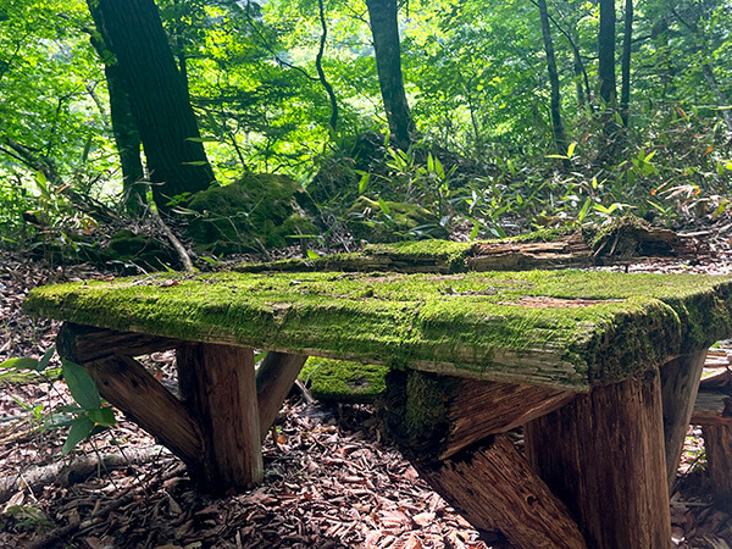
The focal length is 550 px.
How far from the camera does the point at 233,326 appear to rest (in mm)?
1638

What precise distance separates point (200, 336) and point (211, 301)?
0.36 feet

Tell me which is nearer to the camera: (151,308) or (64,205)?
(151,308)

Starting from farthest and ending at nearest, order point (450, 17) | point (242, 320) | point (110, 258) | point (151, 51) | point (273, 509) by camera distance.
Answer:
point (450, 17) > point (151, 51) > point (110, 258) > point (273, 509) > point (242, 320)

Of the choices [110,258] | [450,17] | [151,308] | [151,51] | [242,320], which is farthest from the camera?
[450,17]

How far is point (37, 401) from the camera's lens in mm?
3395

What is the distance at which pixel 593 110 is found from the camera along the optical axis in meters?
6.88

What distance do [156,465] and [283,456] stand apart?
67 cm

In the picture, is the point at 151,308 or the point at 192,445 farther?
the point at 192,445

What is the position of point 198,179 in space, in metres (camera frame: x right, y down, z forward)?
(-1.95, -1.11, 6.62)

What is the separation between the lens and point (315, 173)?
8.09 m

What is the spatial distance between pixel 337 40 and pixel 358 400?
11853mm

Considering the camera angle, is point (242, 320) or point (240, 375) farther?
point (240, 375)

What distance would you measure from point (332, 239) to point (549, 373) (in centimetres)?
471

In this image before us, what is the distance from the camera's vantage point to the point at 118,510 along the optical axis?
105 inches

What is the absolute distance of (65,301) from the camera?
251cm

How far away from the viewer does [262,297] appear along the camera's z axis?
1728 millimetres

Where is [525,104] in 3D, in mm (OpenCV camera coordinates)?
(2717, -2900, 9120)

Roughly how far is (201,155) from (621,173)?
15.7 feet

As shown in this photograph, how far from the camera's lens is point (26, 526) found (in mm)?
2484

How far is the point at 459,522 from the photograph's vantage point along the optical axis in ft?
7.63

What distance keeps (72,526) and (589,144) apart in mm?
6239

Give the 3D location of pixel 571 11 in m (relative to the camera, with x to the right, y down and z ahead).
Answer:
(4.00, -5.12, 10.34)
